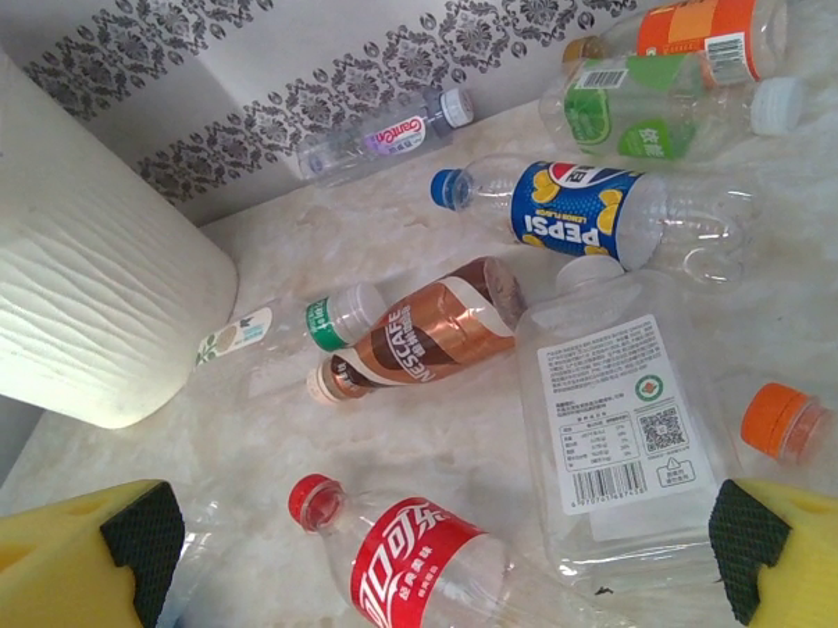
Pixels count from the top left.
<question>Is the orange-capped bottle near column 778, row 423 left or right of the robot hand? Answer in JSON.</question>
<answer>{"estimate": "right"}</answer>
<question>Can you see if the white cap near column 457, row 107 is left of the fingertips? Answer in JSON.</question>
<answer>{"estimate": false}</answer>
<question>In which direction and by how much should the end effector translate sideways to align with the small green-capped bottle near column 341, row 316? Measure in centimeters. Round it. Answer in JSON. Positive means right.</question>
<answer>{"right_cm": -7}</answer>
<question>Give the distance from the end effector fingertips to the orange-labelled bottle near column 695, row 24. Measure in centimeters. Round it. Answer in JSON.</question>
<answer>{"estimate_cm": 37}</answer>
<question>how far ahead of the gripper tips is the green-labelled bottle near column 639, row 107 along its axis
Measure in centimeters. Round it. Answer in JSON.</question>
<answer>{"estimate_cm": 30}</answer>
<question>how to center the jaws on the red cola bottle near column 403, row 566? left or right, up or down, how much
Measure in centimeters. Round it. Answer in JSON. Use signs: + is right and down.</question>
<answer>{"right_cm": -2, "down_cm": 14}</answer>
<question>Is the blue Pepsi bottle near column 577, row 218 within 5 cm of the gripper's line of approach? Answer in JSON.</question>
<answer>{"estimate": false}</answer>
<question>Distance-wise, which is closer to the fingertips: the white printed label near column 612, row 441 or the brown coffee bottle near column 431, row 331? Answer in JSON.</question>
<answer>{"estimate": "white printed label"}</answer>
